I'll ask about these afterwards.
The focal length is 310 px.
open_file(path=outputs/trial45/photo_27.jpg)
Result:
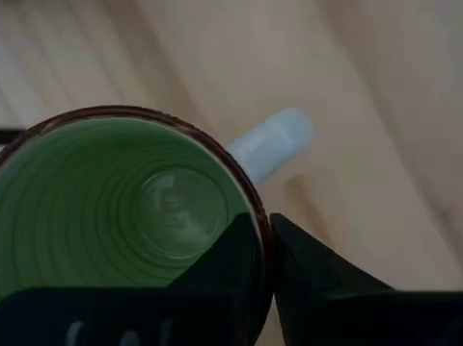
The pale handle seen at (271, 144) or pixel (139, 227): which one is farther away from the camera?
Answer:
pixel (139, 227)
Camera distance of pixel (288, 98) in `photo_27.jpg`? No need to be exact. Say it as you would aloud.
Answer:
twenty-three centimetres
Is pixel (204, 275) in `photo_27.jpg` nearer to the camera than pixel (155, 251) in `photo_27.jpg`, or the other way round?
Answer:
pixel (204, 275) in `photo_27.jpg`
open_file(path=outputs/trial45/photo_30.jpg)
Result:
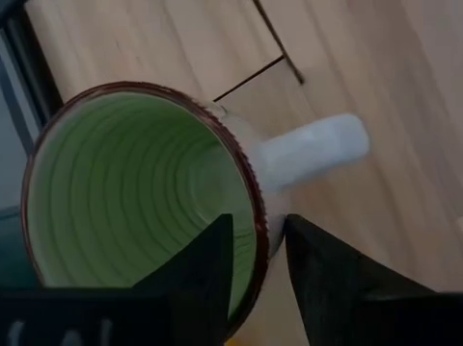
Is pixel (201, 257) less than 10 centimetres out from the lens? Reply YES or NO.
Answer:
YES
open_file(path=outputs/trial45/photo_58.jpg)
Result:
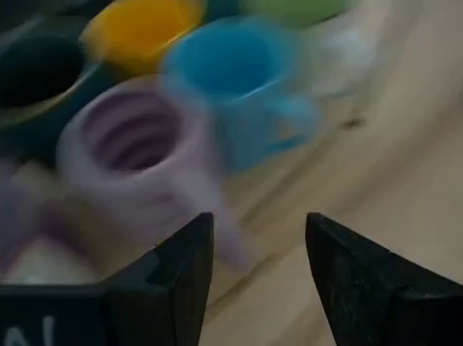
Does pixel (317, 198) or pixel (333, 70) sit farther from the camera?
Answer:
pixel (333, 70)
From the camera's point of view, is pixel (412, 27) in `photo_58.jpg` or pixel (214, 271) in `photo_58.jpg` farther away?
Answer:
pixel (412, 27) in `photo_58.jpg`
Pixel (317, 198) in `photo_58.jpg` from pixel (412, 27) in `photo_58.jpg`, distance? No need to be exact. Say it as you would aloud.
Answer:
thirty-two centimetres
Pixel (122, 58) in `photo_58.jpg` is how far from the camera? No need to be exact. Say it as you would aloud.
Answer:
twenty-four centimetres
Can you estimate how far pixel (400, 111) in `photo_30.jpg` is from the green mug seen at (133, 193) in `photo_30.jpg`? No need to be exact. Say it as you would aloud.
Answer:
seventeen centimetres
